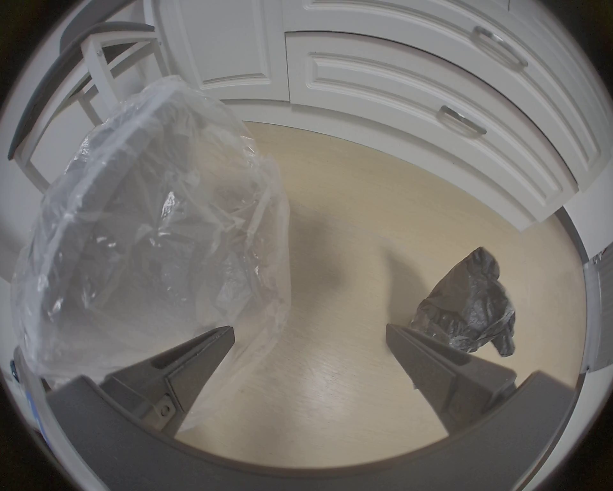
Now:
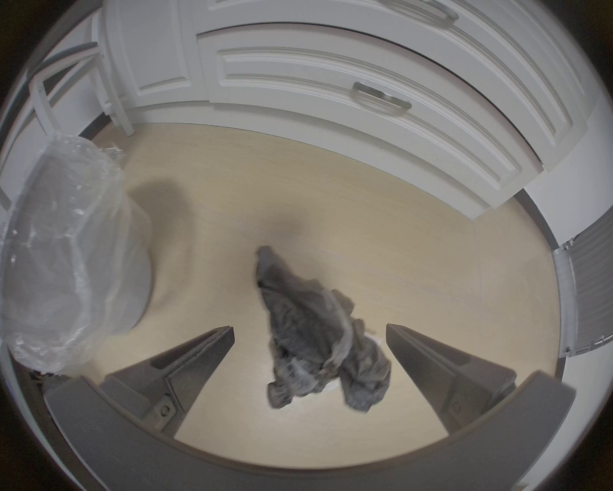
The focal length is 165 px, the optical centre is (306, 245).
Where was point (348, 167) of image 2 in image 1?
[425, 179]
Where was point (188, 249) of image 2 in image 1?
[294, 246]
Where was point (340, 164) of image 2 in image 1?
[418, 175]
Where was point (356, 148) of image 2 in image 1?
[432, 161]
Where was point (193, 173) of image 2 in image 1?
[282, 171]
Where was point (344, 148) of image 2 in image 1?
[420, 161]
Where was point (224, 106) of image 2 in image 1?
[306, 109]
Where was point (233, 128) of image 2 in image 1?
[311, 131]
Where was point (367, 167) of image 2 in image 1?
[439, 179]
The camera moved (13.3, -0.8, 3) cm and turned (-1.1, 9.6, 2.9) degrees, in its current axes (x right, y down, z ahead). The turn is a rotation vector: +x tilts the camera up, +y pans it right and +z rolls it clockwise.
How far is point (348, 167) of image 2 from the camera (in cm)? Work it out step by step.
In image 1: (425, 179)
Lens distortion: too large to triangulate
Depth ~ 35.9 cm
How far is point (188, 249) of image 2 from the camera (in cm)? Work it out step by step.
In image 1: (294, 246)
Lens distortion: too large to triangulate
Depth ~ 24.2 cm
